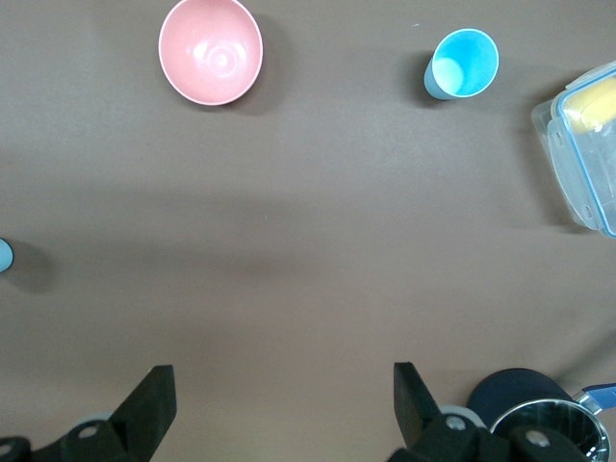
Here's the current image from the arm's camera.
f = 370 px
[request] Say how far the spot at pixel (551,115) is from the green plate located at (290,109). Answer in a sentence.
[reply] This photo doesn't show any green plate.
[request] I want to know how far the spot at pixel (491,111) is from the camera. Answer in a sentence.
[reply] The z-distance from the camera to the spot at pixel (491,111) is 513 millimeters.
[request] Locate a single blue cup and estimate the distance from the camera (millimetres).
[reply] (463,64), 486 millimeters
